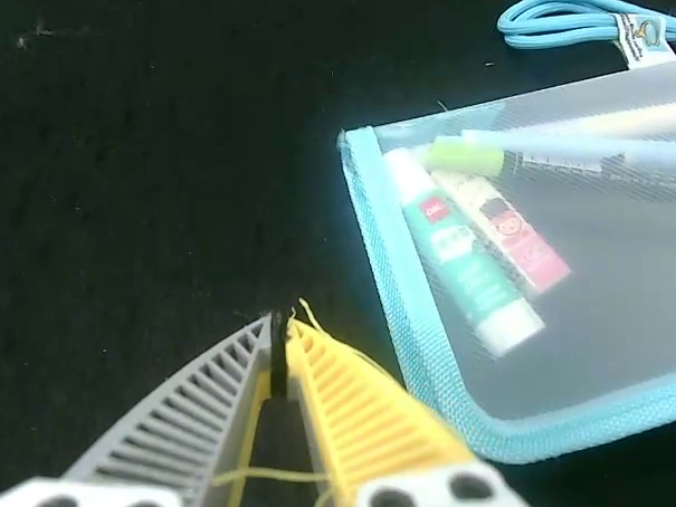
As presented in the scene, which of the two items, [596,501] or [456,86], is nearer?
[596,501]

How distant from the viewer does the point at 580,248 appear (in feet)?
0.64

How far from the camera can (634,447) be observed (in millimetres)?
165

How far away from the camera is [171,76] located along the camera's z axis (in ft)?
0.80

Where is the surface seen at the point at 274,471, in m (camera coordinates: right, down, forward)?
(-0.020, 0.068, 0.159)

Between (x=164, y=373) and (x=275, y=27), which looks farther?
(x=275, y=27)

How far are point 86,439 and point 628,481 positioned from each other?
0.17m

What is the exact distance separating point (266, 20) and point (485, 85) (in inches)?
4.53

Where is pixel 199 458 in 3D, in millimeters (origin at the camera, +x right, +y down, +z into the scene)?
(-23, 34, 84)

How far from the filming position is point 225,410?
9.5 cm

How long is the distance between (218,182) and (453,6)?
0.506 feet

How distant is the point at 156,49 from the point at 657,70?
0.24 meters

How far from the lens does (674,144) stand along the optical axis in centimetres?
20.7

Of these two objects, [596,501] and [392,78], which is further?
[392,78]

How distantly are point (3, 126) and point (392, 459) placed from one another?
0.23 m

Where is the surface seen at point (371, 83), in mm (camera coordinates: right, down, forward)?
(16, -80, 238)

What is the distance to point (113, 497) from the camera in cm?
7.0

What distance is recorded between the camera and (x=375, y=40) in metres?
0.25

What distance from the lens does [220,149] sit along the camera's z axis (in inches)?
8.70

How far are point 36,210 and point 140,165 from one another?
0.04 metres

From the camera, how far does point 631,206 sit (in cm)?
20.4
